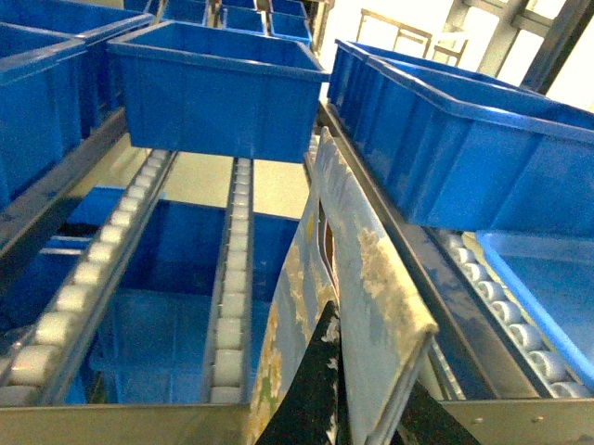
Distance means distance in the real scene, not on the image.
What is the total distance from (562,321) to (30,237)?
624mm

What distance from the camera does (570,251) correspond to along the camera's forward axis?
56.9 cm

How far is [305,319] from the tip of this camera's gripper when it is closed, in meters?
0.038

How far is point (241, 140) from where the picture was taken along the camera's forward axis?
2.137 ft

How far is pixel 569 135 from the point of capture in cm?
46.1

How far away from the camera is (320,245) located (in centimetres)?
13.5

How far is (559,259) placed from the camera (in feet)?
1.869

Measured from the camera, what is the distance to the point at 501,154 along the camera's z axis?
1.545 ft

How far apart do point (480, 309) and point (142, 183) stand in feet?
1.659

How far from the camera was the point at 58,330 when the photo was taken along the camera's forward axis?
31.3 cm

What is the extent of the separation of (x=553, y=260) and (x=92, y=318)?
61.7 centimetres

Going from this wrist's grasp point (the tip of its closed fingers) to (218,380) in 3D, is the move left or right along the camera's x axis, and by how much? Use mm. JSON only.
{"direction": "left", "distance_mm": 89}

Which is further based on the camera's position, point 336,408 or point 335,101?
point 335,101

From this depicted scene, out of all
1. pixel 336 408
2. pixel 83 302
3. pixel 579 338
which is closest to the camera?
pixel 336 408

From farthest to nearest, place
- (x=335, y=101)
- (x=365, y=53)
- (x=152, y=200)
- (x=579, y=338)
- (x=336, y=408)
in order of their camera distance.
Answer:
(x=335, y=101) → (x=365, y=53) → (x=152, y=200) → (x=579, y=338) → (x=336, y=408)

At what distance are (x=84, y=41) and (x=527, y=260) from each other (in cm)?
72.6

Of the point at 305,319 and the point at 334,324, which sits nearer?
the point at 334,324

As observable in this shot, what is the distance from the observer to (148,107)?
1.956 ft

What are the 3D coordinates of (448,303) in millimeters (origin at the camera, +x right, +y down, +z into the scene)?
(156, 80, 417)

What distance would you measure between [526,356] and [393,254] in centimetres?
37.6

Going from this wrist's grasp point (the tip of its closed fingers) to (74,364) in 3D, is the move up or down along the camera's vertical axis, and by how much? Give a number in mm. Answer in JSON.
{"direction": "down", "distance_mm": 89}

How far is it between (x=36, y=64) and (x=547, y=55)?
37.28 inches

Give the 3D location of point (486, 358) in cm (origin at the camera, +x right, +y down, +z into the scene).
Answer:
(16.3, 11.5, 34.0)

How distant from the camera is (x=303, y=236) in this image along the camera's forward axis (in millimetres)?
157

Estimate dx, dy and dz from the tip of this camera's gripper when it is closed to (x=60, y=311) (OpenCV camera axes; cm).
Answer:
(-23.1, 4.9, 23.3)

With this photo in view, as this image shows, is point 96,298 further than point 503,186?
No

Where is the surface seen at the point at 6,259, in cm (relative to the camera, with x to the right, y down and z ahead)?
(-29.2, 2.6, 35.8)
